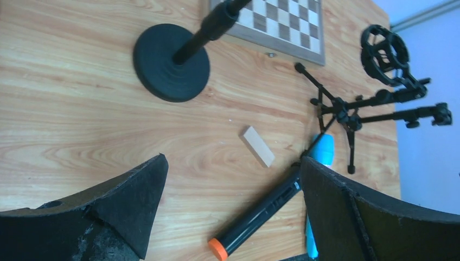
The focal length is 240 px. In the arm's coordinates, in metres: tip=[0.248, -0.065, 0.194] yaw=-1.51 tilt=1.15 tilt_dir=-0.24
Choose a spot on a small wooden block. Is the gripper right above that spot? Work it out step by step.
Small wooden block: pixel (253, 141)
Going straight down, the gripper lands at: (151, 166)
Gap right in the picture ≈ 0.160 m
Gap up in the picture ≈ 0.045 m
Picture right, in the arm's axes = (cos(yaw), sin(yaw)) = (cos(-1.51), sin(-1.51)) = (0.061, -0.998)
Picture up, in the arm's axes = (-sin(yaw), cos(yaw)) = (0.998, 0.061)
Move = gap right × picture right + gap up × picture up = 0.160 × (0.061, -0.998) + 0.045 × (0.998, 0.061) = (0.055, -0.157) m
Goal = tip + move = (0.248, -0.065) + (0.055, -0.157) = (0.303, -0.222) m
Length of the move = √(0.055² + (-0.157)²) = 0.166 m
Lined up (within 0.02 m)? 0.166 ≥ 0.02, so no
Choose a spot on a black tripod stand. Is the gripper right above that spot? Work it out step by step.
Black tripod stand: pixel (384, 54)
Going straight down, the gripper lands at: (151, 166)
Gap right in the picture ≈ 0.270 m
Gap up in the picture ≈ 0.163 m
Picture right, in the arm's axes = (cos(yaw), sin(yaw)) = (cos(-1.51), sin(-1.51)) = (0.061, -0.998)
Picture up, in the arm's axes = (-sin(yaw), cos(yaw)) = (0.998, 0.061)
Move = gap right × picture right + gap up × picture up = 0.270 × (0.061, -0.998) + 0.163 × (0.998, 0.061) = (0.179, -0.260) m
Goal = tip + move = (0.248, -0.065) + (0.179, -0.260) = (0.427, -0.325) m
Length of the move = √(0.179² + (-0.260)²) = 0.316 m
Lined up (within 0.02 m)? 0.316 ≥ 0.02, so no
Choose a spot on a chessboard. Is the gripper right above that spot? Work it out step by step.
Chessboard: pixel (278, 24)
Going straight down, the gripper lands at: (151, 166)
Gap right in the picture ≈ 0.205 m
Gap up in the picture ≈ 0.266 m
Picture right, in the arm's axes = (cos(yaw), sin(yaw)) = (cos(-1.51), sin(-1.51)) = (0.061, -0.998)
Picture up, in the arm's axes = (-sin(yaw), cos(yaw)) = (0.998, 0.061)
Move = gap right × picture right + gap up × picture up = 0.205 × (0.061, -0.998) + 0.266 × (0.998, 0.061) = (0.278, -0.188) m
Goal = tip + move = (0.248, -0.065) + (0.278, -0.188) = (0.526, -0.253) m
Length of the move = √(0.278² + (-0.188)²) = 0.336 m
Lined up (within 0.02 m)? 0.336 ≥ 0.02, so no
